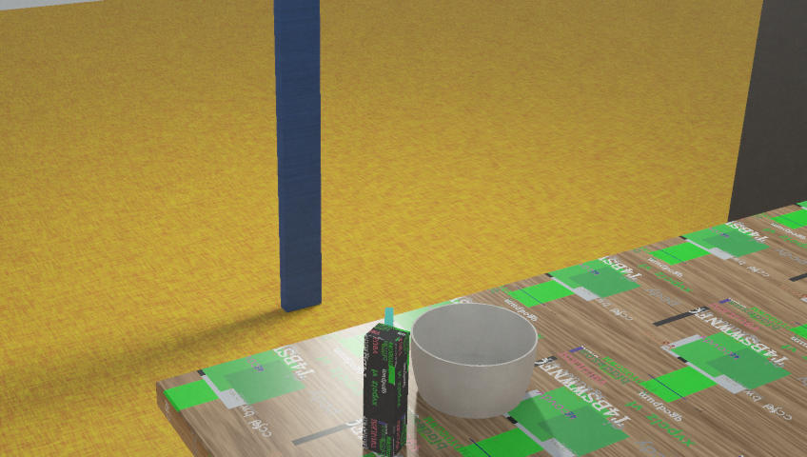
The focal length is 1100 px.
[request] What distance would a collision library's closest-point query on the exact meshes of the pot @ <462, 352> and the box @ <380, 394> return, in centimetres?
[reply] 5.1
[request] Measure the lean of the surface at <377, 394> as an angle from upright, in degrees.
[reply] 0
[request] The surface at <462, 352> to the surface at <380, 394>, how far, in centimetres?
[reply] 18.4
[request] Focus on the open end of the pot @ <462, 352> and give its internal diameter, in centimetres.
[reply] 11.4
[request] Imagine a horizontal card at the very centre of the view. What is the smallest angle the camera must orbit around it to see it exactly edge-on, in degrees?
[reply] 24
